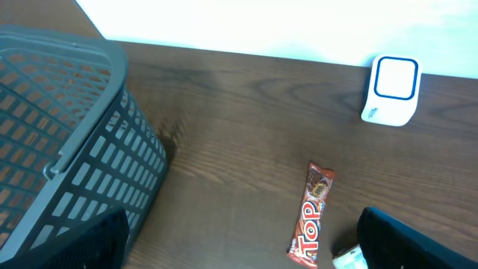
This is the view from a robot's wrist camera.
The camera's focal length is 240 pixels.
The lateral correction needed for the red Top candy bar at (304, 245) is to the right.
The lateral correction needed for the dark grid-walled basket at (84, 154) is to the left.
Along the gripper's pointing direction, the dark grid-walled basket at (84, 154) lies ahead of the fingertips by 15.5 cm.
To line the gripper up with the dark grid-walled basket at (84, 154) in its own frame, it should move 17.1 cm left and 6.2 cm down.
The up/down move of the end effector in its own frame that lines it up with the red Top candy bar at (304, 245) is 27.9 cm down.
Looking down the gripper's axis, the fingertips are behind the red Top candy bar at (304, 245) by 21.7 cm.
